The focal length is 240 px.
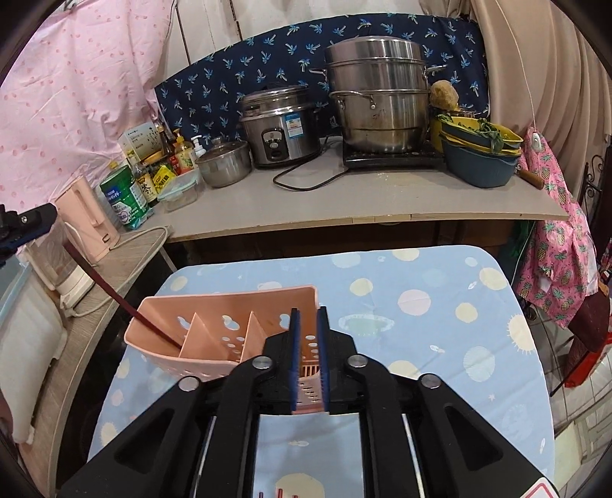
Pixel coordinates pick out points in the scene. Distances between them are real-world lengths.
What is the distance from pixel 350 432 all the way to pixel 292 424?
0.213 ft

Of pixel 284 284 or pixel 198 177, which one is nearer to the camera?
pixel 284 284

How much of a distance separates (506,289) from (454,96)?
0.599 m

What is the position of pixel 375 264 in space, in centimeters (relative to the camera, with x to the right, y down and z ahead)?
(11.2, 1.2, 38.1)

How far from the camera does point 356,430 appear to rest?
0.652 ft

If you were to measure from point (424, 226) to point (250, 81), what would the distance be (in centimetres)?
84.9

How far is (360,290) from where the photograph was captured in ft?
1.140

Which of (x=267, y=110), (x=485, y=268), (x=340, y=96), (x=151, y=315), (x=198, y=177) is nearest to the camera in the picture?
(x=151, y=315)

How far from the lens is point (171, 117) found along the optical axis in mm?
866

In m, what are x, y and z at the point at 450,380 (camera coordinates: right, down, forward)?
(0.165, 0.142, 0.211)

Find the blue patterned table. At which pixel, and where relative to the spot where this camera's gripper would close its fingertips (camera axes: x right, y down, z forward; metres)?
[440, 326], offset (0.174, 0.054, 0.139)

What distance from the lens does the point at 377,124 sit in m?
0.501

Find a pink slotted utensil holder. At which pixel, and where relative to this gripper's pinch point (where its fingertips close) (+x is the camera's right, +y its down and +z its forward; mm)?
[226, 330], offset (-84, 37, 95)

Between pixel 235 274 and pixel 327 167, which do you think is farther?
pixel 327 167

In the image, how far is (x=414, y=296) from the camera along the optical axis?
1.037 ft

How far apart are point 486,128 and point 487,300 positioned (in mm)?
388

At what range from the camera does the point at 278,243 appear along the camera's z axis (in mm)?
602

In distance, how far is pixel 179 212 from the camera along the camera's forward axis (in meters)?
0.642

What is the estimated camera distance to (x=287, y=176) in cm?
65.9

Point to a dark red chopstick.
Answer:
(115, 297)
